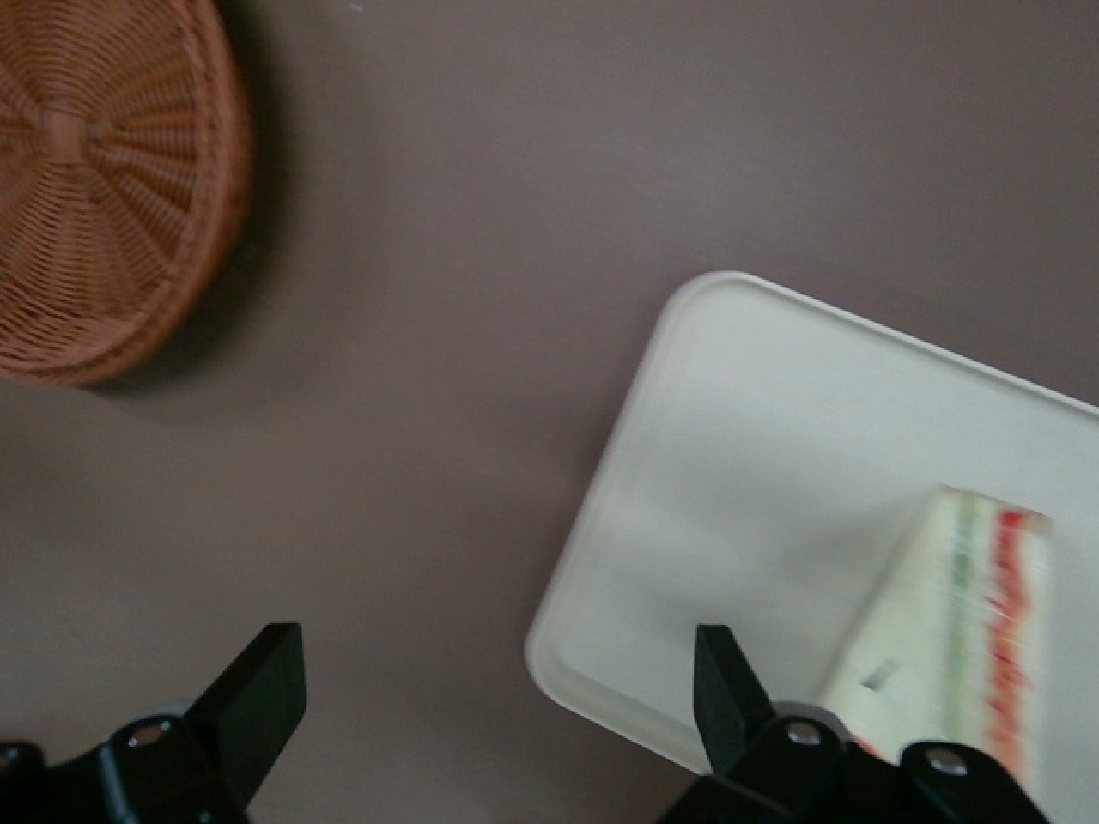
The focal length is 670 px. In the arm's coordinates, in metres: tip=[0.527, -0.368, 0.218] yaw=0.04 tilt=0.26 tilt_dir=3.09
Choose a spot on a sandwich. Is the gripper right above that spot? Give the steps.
Sandwich: pixel (962, 620)
Going straight down, the gripper lands at: (627, 461)
Offset right in the picture ≈ 0.171 m
Offset up in the picture ≈ -0.076 m
Picture right, in the arm's axes = (cos(yaw), sin(yaw)) = (cos(0.04), sin(0.04)) = (0.999, 0.040)
Picture up, in the arm's axes = (-sin(yaw), cos(yaw)) = (-0.040, 0.999)
Move = offset right · picture right + offset up · picture up = 0.171 · (0.999, 0.040) + (-0.076) · (-0.040, 0.999) = (0.174, -0.069) m
Goal = tip + move = (0.527, -0.368) + (0.174, -0.069) = (0.701, -0.437) m
Distance to move = √(0.174² + (-0.069)²) = 0.187 m
Lined up (within 0.02 m)? 0.187 ≥ 0.02, so no
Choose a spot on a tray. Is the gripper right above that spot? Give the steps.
Tray: pixel (756, 447)
Going straight down, the gripper lands at: (627, 461)
Offset right in the picture ≈ 0.068 m
Offset up in the picture ≈ 0.010 m
Picture right, in the arm's axes = (cos(yaw), sin(yaw)) = (cos(0.04), sin(0.04)) = (0.999, 0.040)
Picture up, in the arm's axes = (-sin(yaw), cos(yaw)) = (-0.040, 0.999)
Move = offset right · picture right + offset up · picture up = 0.068 · (0.999, 0.040) + 0.010 · (-0.040, 0.999) = (0.068, 0.013) m
Goal = tip + move = (0.527, -0.368) + (0.068, 0.013) = (0.595, -0.355) m
Distance to move = √(0.068² + 0.013²) = 0.069 m
Lined up (within 0.02 m)? 0.069 ≥ 0.02, so no
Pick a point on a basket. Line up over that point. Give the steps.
Basket: pixel (103, 191)
Going straight down, the gripper lands at: (627, 461)
Offset right in the picture ≈ -0.321 m
Offset up in the picture ≈ 0.161 m
Picture right, in the arm's axes = (cos(yaw), sin(yaw)) = (cos(0.04), sin(0.04)) = (0.999, 0.040)
Picture up, in the arm's axes = (-sin(yaw), cos(yaw)) = (-0.040, 0.999)
Move = offset right · picture right + offset up · picture up = -0.321 · (0.999, 0.040) + 0.161 · (-0.040, 0.999) = (-0.327, 0.148) m
Goal = tip + move = (0.527, -0.368) + (-0.327, 0.148) = (0.200, -0.220) m
Distance to move = √((-0.327)² + 0.148²) = 0.359 m
Lined up before moving (within 0.02 m)? 0.359 ≥ 0.02, so no
